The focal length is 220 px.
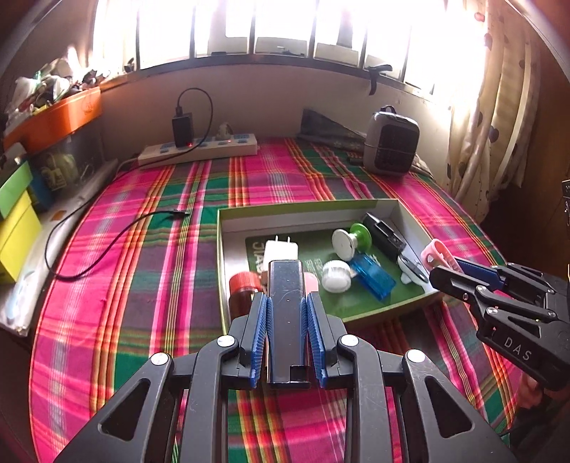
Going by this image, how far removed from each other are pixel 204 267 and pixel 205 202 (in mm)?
116

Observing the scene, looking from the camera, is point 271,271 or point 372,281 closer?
point 271,271

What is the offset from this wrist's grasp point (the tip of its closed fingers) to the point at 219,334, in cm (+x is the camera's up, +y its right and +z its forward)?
(-4.3, -5.4, 3.8)

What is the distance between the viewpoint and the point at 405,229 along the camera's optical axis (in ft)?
0.877

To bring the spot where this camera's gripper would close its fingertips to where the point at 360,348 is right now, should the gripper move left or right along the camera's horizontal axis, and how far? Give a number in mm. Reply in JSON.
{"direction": "right", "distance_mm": 29}

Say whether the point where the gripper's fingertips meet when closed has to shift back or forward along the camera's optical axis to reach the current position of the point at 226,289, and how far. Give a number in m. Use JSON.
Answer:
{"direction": "forward", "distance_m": 0.064}

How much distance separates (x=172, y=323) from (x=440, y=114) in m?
0.854

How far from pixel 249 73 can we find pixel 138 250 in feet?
1.423

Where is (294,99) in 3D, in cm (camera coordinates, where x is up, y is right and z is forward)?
(34.0, 2.3, 44.7)

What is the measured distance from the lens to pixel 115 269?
19.9cm

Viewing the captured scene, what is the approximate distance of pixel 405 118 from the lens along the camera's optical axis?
0.340 meters

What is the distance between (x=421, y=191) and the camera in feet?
1.299

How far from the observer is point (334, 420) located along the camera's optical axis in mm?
123

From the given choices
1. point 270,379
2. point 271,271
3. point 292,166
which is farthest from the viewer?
point 292,166

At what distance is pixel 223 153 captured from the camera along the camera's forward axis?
0.402 metres

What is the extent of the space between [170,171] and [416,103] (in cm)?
68.1

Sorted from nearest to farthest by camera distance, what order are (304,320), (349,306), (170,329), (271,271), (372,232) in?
(304,320), (271,271), (170,329), (349,306), (372,232)

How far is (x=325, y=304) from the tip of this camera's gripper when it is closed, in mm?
79

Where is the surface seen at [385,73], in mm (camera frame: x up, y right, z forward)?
(469, 282, 430)

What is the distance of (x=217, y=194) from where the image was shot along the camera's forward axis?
1.009 feet

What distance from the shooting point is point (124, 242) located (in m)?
0.229

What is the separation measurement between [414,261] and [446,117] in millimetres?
644

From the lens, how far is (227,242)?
24.1 centimetres

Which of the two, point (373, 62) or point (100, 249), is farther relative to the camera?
point (373, 62)

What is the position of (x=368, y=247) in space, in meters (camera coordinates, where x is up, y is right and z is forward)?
(-0.006, 0.092, 0.228)

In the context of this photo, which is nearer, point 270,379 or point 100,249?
point 270,379

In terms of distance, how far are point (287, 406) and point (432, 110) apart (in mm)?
799
